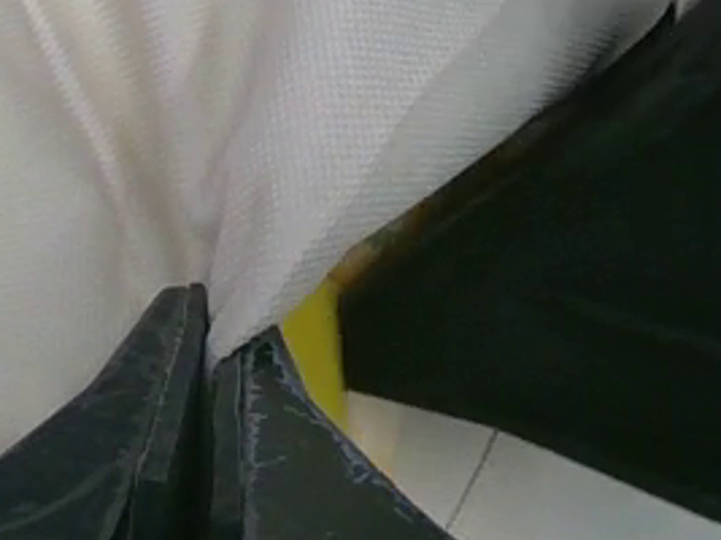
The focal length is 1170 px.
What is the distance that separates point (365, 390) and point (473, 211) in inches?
1.56

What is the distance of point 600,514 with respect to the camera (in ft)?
0.769

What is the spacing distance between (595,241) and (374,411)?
0.200ft

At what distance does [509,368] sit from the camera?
6.96 inches

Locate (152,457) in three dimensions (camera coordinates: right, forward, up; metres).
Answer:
(-0.016, 0.092, -0.014)

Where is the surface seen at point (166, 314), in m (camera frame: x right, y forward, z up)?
(-0.022, 0.131, -0.005)

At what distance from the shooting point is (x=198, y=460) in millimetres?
101

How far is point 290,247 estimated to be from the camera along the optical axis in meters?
0.160

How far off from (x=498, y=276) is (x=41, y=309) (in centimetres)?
8.9

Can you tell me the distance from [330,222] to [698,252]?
0.157ft

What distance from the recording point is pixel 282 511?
0.082 meters

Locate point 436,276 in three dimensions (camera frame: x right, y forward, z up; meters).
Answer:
(0.011, 0.175, -0.001)

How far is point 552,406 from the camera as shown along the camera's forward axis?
0.176 m

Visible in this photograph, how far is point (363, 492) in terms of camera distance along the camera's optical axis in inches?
3.46

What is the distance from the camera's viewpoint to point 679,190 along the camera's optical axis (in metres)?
0.150

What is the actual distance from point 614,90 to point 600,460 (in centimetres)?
5.4

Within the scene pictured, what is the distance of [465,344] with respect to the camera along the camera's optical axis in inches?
7.01
